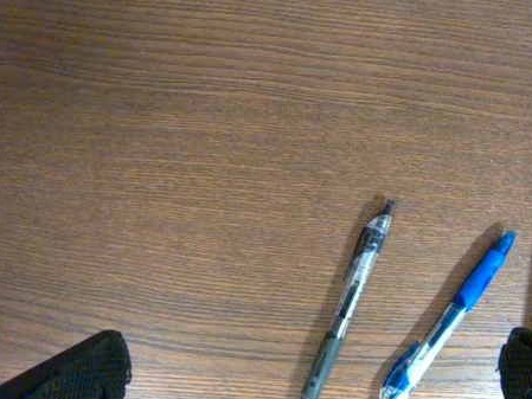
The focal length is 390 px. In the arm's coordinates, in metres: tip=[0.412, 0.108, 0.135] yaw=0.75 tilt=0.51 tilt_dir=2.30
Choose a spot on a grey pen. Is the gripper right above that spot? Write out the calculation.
Grey pen: pixel (376, 230)
Spot straight below the gripper: (315, 281)
Gap right in the picture ~ 0.037 m
Gap up in the picture ~ 0.032 m
Picture right, in the arm's axes = (cos(yaw), sin(yaw)) = (cos(0.75), sin(0.75)) = (0.732, 0.682)
Picture up, in the arm's axes = (-sin(yaw), cos(yaw)) = (-0.682, 0.732)
Move = gap right * picture right + gap up * picture up = 0.037 * (0.732, 0.682) + 0.032 * (-0.682, 0.732) = (0.005, 0.049) m
New position = tip + move = (0.412, 0.108) + (0.005, 0.049) = (0.417, 0.157) m
Length of the move = sqrt(0.005**2 + 0.049**2) = 0.049 m
Lined up (within 0.02 m)? 0.049 >= 0.02, so no
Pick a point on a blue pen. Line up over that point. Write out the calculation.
Blue pen: pixel (408, 371)
Spot straight below the gripper: (315, 281)
Gap right in the picture ~ 0.057 m
Gap up in the picture ~ -0.052 m
Picture right, in the arm's axes = (cos(yaw), sin(yaw)) = (cos(0.75), sin(0.75)) = (0.732, 0.682)
Picture up, in the arm's axes = (-sin(yaw), cos(yaw)) = (-0.682, 0.732)
Move = gap right * picture right + gap up * picture up = 0.057 * (0.732, 0.682) + (-0.052) * (-0.682, 0.732) = (0.077, 0.001) m
New position = tip + move = (0.412, 0.108) + (0.077, 0.001) = (0.489, 0.109) m
Length of the move = sqrt(0.077**2 + 0.001**2) = 0.077 m
Lined up to begin with (within 0.02 m)? 0.077 >= 0.02, so no
